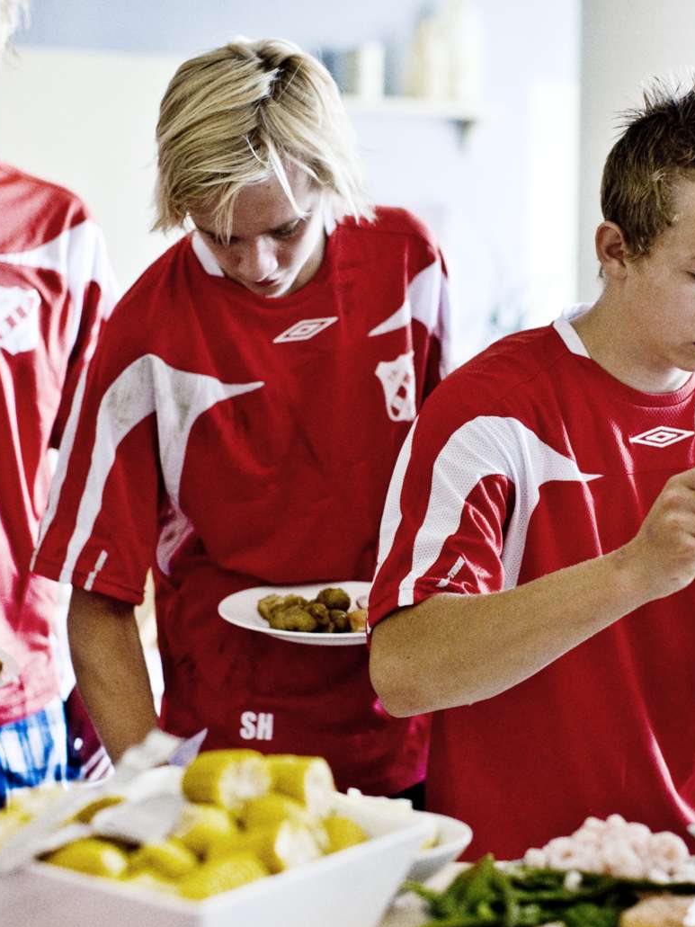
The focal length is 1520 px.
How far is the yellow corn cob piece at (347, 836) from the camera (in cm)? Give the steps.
Opposite edges: (325, 835), (367, 835)
Real span ~ 3.3 cm
Span in pixels = 367 - 325 = 42 px
Distance = focal length * real span / span in pixels = 1520 * 3.3 / 42 = 119.4 cm
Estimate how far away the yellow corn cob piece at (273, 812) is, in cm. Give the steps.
Opposite edges: (238, 818), (304, 807)
Real span ~ 5.1 cm
Span in pixels = sqrt((304 - 238)**2 + (818 - 807)**2) = 67 px
Distance = focal length * real span / span in pixels = 1520 * 5.1 / 67 = 115.7 cm
